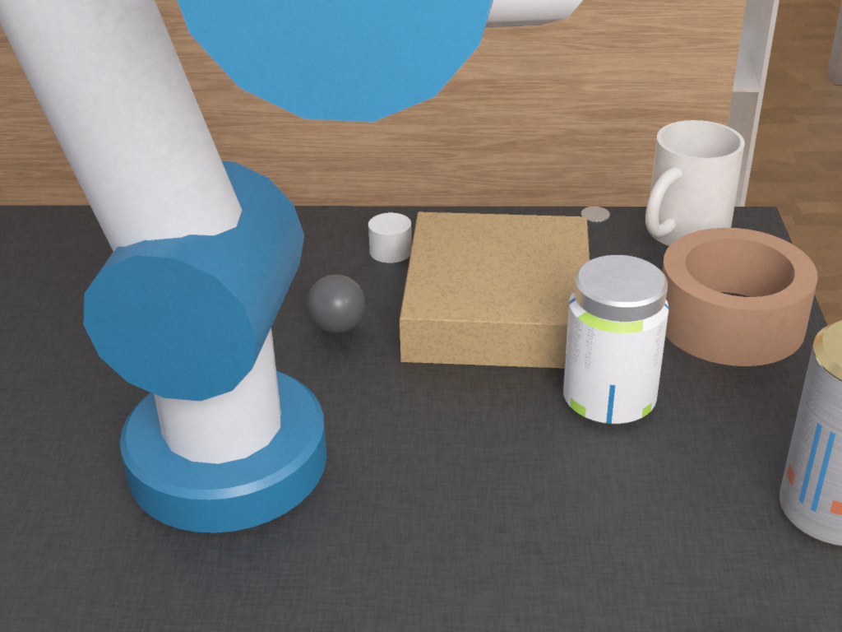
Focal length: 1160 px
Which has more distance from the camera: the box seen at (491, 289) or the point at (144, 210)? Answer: the box seen at (491, 289)
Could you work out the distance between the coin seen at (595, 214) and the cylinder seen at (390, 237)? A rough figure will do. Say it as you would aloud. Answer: seven inches
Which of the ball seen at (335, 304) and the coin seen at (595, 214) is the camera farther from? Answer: the coin
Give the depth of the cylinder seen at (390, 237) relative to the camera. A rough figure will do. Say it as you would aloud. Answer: thirty-six inches
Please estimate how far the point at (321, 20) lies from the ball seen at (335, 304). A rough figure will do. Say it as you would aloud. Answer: nineteen inches
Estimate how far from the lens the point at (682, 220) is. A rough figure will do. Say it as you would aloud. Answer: thirty-six inches
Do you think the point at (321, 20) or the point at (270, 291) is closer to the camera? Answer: the point at (321, 20)
